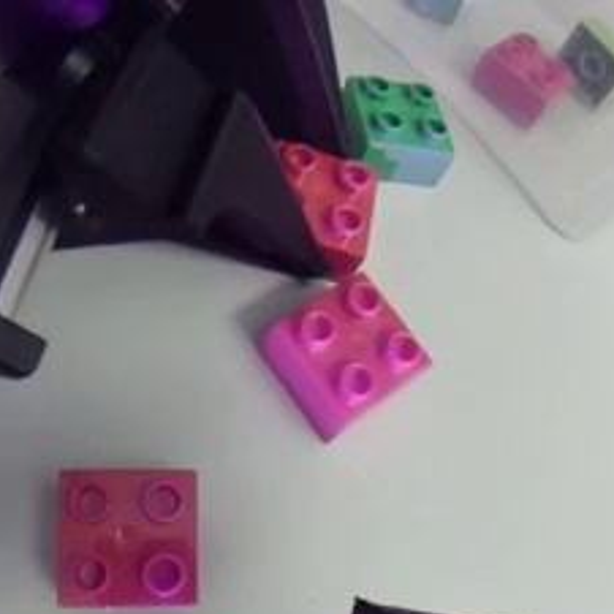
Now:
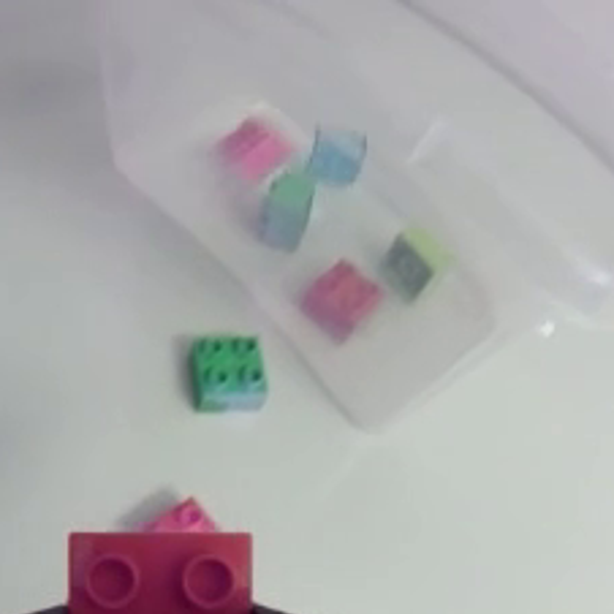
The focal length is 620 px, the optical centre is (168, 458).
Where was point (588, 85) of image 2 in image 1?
out of view
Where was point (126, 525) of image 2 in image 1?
[255, 314]
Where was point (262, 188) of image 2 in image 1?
out of view
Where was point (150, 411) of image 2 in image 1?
hidden
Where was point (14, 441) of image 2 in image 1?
hidden
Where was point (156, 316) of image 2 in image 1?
hidden
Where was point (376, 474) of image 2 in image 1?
[580, 290]
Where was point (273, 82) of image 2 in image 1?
out of view
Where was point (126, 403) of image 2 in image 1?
hidden
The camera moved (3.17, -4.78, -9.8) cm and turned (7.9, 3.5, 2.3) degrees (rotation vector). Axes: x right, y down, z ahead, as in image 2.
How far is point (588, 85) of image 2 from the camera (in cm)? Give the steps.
Same point in image 1: out of view, so can't triangulate
Estimated depth: about 39.6 cm
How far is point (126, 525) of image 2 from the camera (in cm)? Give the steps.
Same point in image 1: (255, 314)
Lens distortion: small
Corrected for the turn = (255, 314) rotated by (-7.9, -3.5, -2.3) degrees = (211, 400)
Shift in y = 400 - 525 = -125 px
Pixels from centre = 400 - 458 = -58 px
Depth = (focal length * move down - pixels from centre * move ahead) / shift = (620 * (-4.78) - (-58) * (-9.8)) / (-125) = (-2963.6 - 568.4) / (-125) = -3532 / (-125) = 28.3 cm
